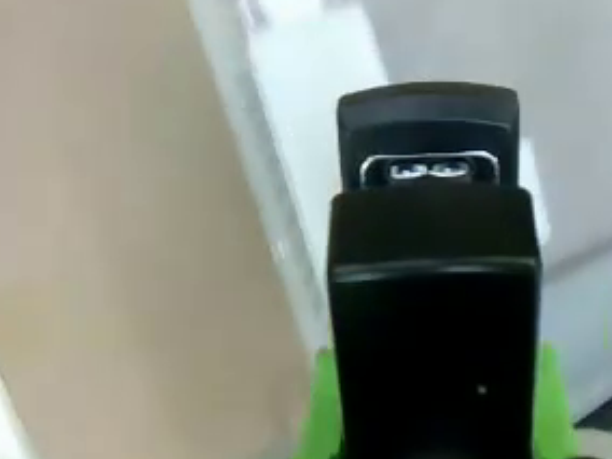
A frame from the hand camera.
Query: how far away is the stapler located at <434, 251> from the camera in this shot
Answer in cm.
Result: 10.8cm.
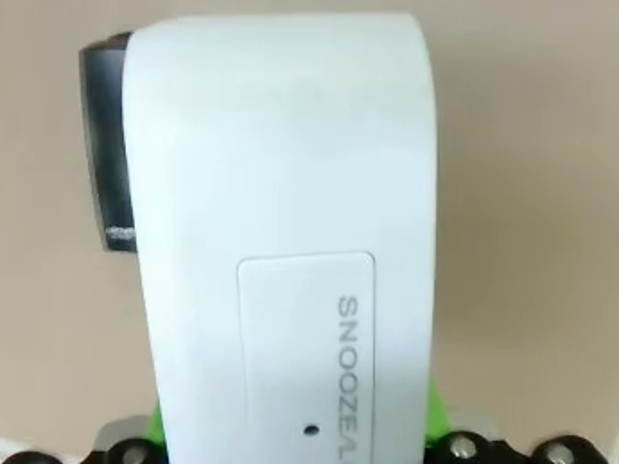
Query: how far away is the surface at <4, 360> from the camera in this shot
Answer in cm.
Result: 40.3cm.
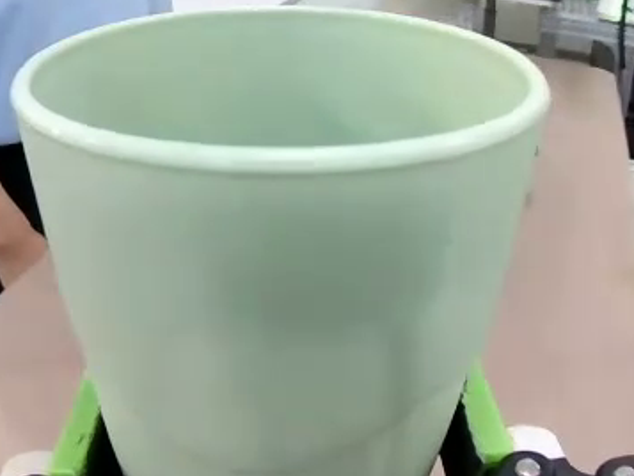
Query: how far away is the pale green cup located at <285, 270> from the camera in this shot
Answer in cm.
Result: 7.1cm.
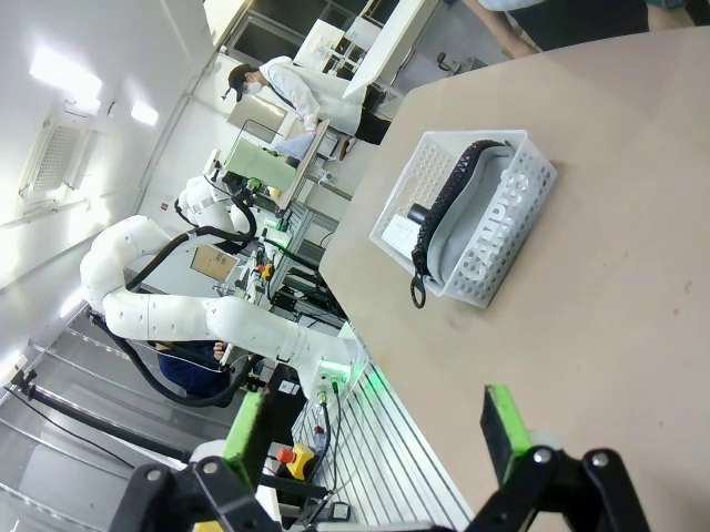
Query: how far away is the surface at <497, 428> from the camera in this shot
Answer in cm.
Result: 13.1cm.
